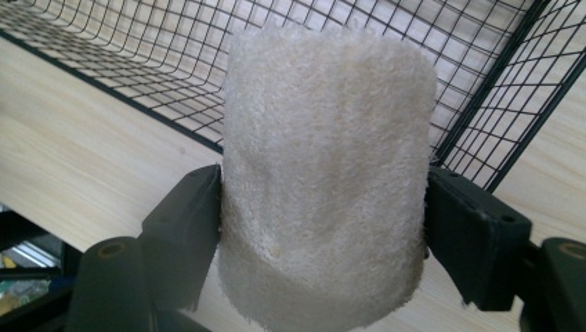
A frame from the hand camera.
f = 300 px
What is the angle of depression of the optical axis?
71°
